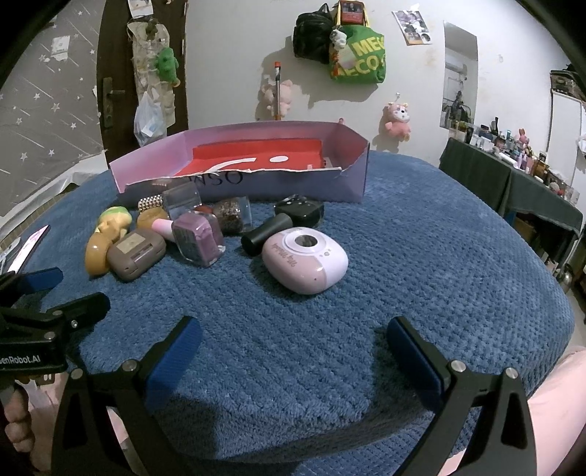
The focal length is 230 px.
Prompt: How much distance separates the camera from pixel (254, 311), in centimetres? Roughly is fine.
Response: 12 centimetres

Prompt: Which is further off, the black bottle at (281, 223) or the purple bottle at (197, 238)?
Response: The black bottle

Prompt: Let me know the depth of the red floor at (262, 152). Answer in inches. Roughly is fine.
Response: 16 inches

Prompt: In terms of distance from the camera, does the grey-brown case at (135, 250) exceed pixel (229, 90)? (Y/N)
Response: N

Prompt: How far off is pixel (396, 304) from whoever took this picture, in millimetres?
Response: 125 millimetres

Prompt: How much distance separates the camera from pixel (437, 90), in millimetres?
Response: 950 millimetres

